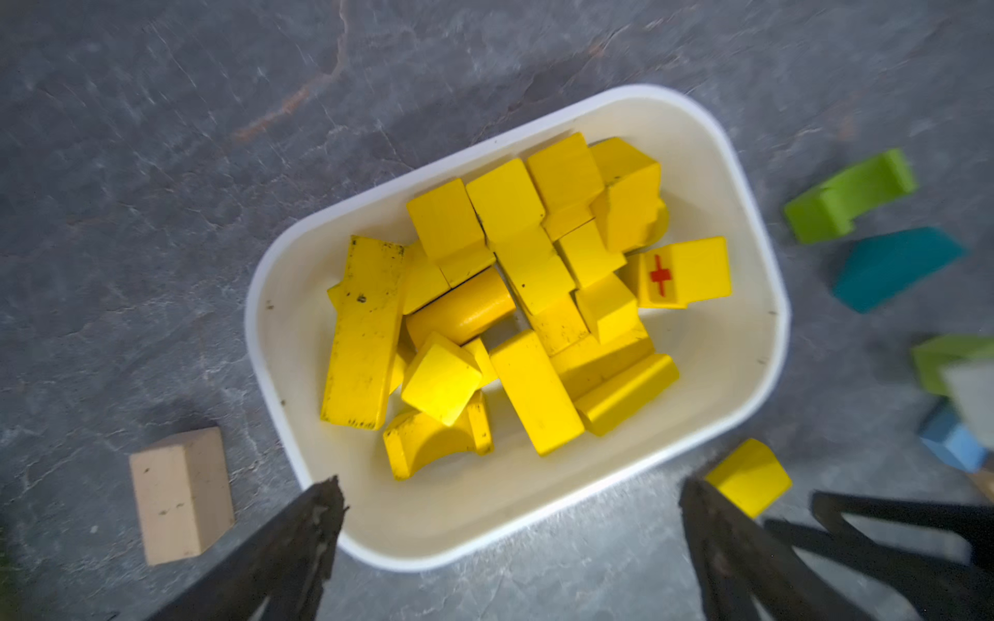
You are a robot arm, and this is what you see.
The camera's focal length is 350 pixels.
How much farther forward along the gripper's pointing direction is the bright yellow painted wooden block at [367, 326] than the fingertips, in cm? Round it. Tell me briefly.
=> Approx. 9cm.
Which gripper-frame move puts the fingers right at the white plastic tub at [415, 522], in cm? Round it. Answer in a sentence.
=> The move is 4cm to the left, 9cm down and 5cm forward.
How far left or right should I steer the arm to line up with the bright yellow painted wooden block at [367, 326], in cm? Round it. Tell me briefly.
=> About 7cm to the left, I think.
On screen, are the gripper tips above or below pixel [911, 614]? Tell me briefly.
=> In the photo, the gripper tips are above pixel [911, 614].
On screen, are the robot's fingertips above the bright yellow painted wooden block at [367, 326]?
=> No.
